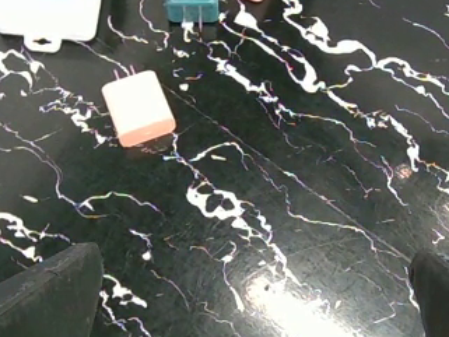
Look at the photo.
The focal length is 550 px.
1. Wiping the photo from its right edge toward its left edge, which gets reached sooner, the pink block at pixel <137, 101> or the white power strip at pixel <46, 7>?
the pink block
2. Turn this picture upside down. Is the white power strip then on the right or left of the pink block at pixel <137, 101>?
right
3. Turn the image a quarter turn counterclockwise. Which of the pink block at pixel <137, 101> or the white power strip would then be further right?
the pink block
